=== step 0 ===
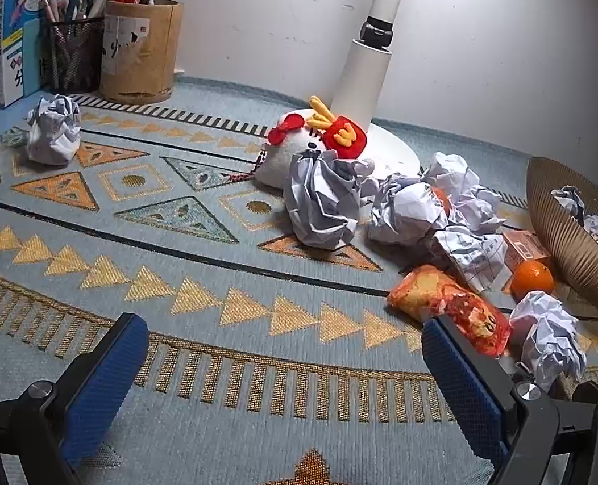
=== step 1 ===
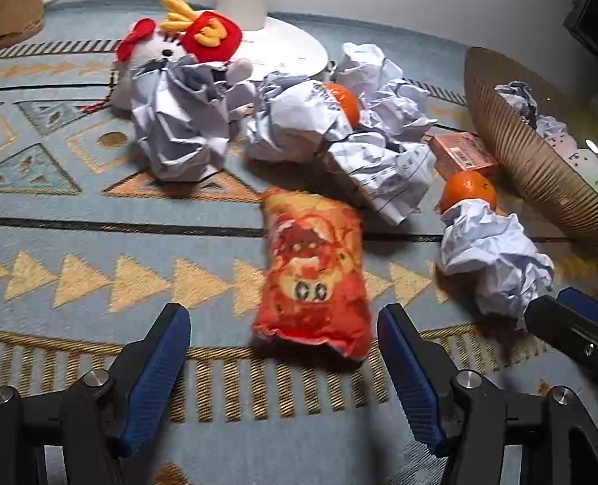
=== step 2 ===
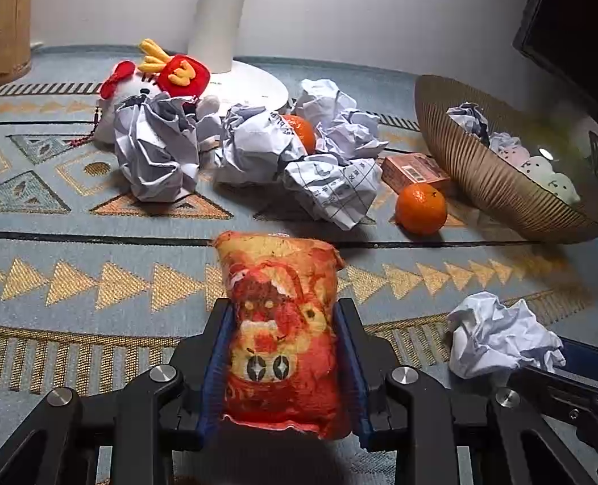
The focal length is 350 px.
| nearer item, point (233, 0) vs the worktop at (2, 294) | The worktop at (2, 294). |
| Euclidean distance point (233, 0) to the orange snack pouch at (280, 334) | 0.31 meters. |
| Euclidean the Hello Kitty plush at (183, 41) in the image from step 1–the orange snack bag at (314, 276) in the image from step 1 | 0.16 meters. |
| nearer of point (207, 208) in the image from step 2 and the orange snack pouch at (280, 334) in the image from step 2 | The orange snack pouch at (280, 334) in the image from step 2. |
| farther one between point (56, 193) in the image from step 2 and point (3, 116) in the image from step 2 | Point (3, 116) in the image from step 2. |
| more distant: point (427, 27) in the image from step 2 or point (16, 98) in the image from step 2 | Point (427, 27) in the image from step 2. |
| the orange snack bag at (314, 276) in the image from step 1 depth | 0.14 meters. |
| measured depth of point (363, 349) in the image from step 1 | 0.14 meters. |
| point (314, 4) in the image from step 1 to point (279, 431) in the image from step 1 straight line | 0.41 meters. |
